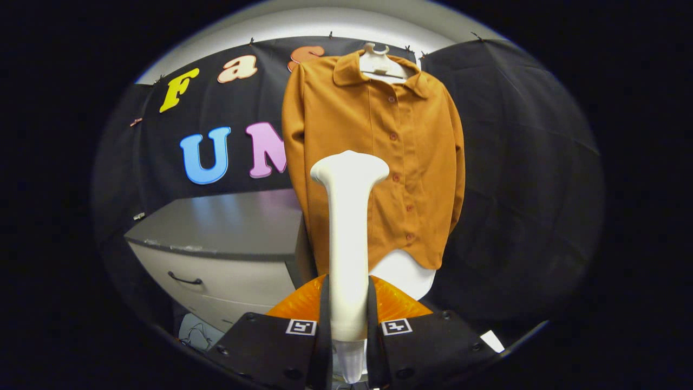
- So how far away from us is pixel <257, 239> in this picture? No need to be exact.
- Maybe 24 cm.
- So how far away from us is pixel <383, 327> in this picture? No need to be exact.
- Maybe 6 cm.
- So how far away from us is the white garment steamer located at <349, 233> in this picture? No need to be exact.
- Maybe 13 cm.
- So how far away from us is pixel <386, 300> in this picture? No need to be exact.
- Maybe 9 cm.
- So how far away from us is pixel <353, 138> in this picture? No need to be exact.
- Maybe 33 cm.
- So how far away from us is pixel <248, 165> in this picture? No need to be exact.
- Maybe 74 cm.
